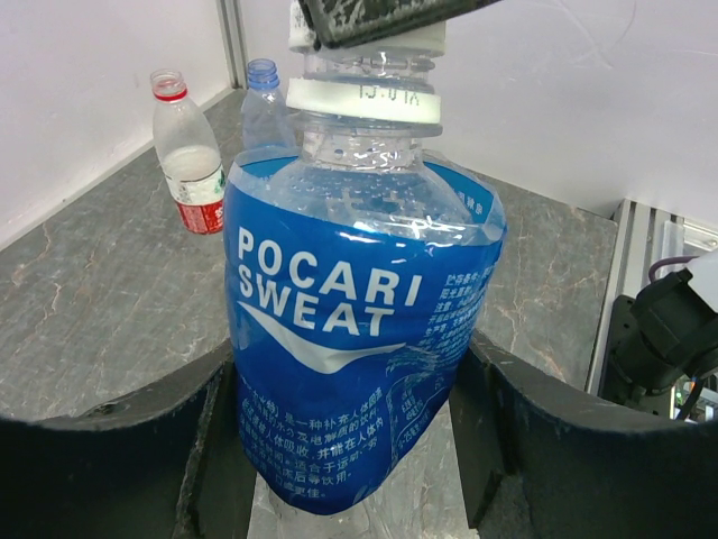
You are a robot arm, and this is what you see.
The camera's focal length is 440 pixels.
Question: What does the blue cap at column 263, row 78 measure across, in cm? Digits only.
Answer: 2.9

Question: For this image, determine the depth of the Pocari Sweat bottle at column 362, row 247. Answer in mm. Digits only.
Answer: 72

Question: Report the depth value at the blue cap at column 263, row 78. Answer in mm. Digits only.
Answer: 444

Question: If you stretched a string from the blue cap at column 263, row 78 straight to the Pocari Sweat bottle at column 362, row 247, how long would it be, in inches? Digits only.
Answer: 17.0

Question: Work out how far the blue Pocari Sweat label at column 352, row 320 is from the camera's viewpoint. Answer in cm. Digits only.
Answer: 7.7

